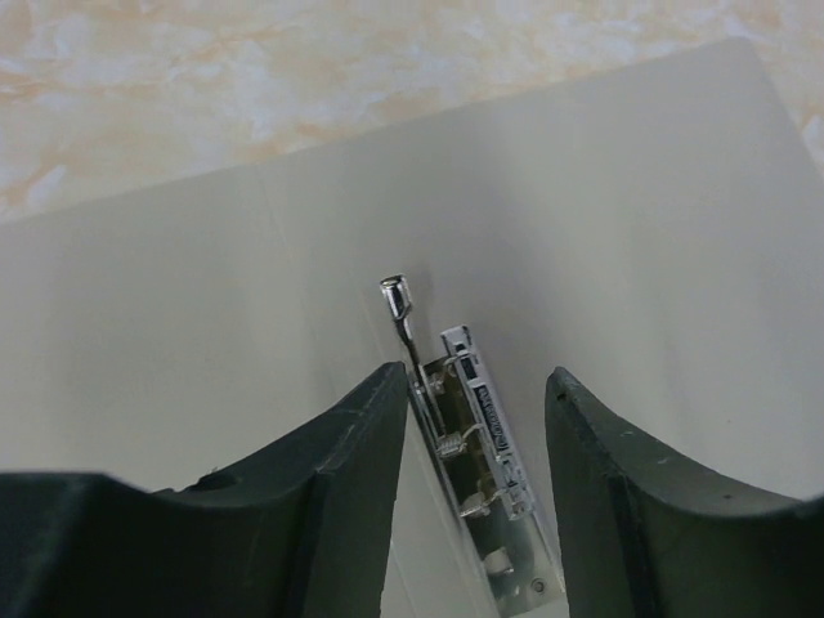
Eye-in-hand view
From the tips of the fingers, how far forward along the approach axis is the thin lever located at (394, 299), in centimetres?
~6.0 centimetres.
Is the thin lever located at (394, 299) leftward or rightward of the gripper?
Left.
